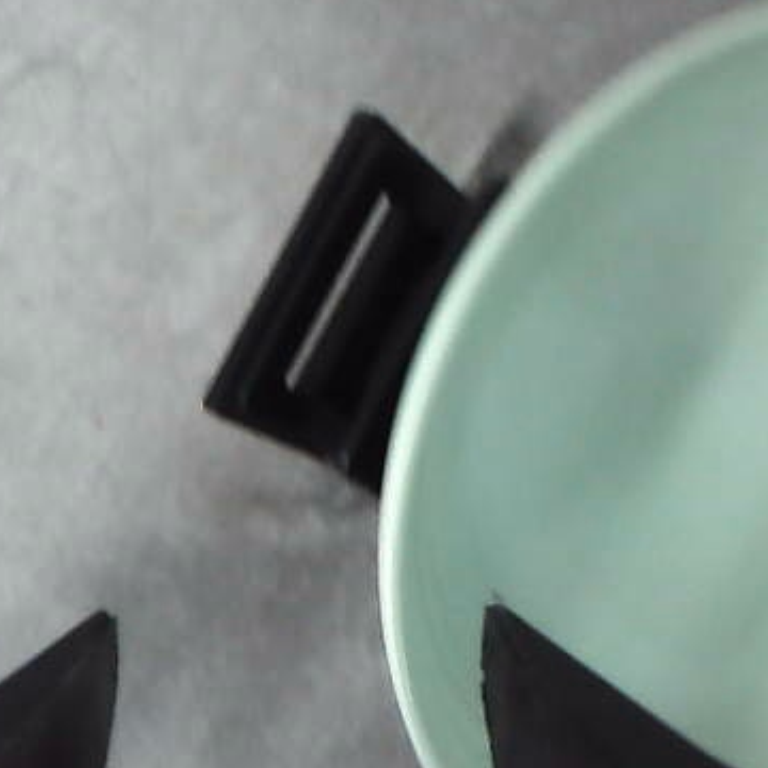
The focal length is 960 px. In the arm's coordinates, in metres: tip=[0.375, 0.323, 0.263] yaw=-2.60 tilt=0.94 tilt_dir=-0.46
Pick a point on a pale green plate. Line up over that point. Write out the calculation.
Pale green plate: pixel (673, 440)
Where the gripper would land: (734, 732)
Error right in the image ~ 0.016 m, ignoring height (the point only appears left of the landing spot because of the viewpoint)
Error up in the image ~ 0.065 m
Image right, in the arm's axes = (cos(yaw), sin(yaw)) = (cos(-2.60), sin(-2.60)) = (-0.857, -0.516)
Image up, in the arm's axes = (-sin(yaw), cos(yaw)) = (0.516, -0.857)
Move = error right * image right + error up * image up = 0.016 * (-0.857, -0.516) + 0.065 * (0.516, -0.857) = (0.020, -0.064) m
Goal = tip + move = (0.375, 0.323) + (0.020, -0.064) = (0.395, 0.259) m
Length of the move = sqrt(0.020**2 + (-0.064)**2) = 0.067 m
Lined up before the move (within 0.02 m)? 0.067 >= 0.02, so no
